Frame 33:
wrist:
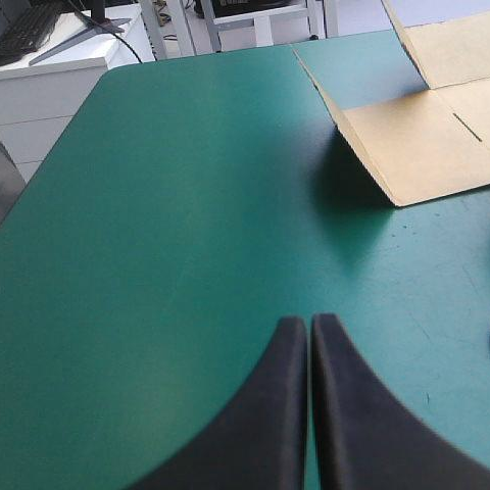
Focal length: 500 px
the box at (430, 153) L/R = right
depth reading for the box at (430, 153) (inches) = 18.5
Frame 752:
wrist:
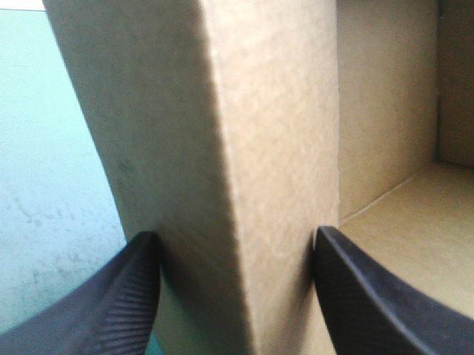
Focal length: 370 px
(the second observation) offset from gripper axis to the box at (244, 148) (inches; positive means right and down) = [0.0, -1.9]
